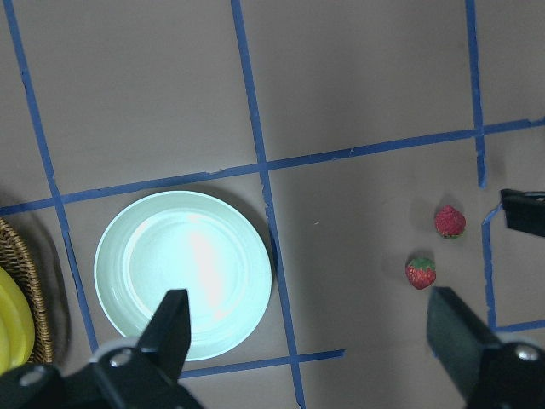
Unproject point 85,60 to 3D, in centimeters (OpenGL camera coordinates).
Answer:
(-20.7, 15.2, -42.5)

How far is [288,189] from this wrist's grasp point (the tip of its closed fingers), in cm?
29.3

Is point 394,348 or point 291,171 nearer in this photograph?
point 291,171

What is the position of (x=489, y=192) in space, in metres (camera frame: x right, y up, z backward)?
(0.235, 0.011, -0.445)

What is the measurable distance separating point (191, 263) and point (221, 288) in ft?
0.150

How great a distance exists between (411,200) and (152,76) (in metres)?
0.314

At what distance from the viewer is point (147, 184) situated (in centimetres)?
44.8

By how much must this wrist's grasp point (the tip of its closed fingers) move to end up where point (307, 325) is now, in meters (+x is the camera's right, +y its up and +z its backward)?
(0.023, -0.108, -0.318)

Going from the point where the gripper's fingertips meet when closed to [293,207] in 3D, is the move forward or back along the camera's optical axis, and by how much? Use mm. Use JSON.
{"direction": "forward", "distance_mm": 291}

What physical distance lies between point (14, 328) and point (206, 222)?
0.766 ft

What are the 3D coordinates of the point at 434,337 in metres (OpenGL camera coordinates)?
(0.055, -0.047, -0.140)

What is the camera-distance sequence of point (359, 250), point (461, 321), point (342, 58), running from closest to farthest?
point (461, 321) < point (342, 58) < point (359, 250)

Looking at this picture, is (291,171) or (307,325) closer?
(291,171)

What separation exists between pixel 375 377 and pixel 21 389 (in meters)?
0.470

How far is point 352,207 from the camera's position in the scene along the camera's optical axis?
45.0 centimetres

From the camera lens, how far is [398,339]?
0.479 meters

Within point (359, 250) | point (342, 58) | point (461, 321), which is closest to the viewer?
point (461, 321)

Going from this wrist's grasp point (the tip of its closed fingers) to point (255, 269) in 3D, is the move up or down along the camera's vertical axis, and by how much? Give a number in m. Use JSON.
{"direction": "down", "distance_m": 0.037}

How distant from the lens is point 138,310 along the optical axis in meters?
0.467

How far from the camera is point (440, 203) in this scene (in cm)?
44.7

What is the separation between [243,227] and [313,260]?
92 mm

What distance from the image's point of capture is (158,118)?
435 mm

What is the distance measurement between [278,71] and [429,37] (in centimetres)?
16.1

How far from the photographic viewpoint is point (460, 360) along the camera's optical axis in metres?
0.119

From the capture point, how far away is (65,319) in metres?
0.481

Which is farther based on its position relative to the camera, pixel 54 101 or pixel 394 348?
pixel 394 348

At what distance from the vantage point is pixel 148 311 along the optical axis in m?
0.470
